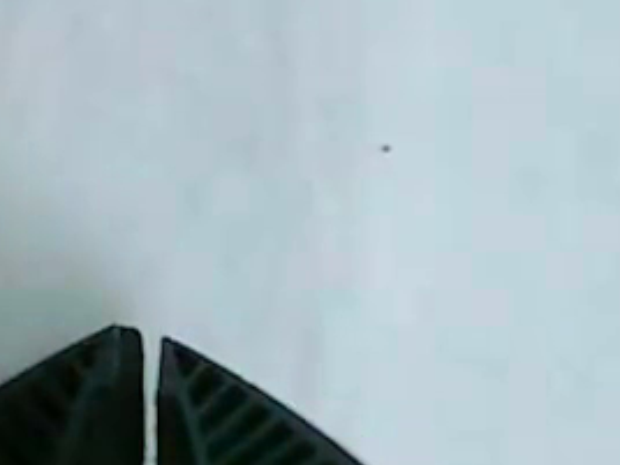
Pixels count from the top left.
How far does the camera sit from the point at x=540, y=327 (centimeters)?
13.6 centimeters
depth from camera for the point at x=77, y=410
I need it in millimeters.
107 millimeters
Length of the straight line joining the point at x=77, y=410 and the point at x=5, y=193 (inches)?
1.1 inches
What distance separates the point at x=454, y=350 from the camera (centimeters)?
13.3 centimeters
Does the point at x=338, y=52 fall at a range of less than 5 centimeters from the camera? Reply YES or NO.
NO
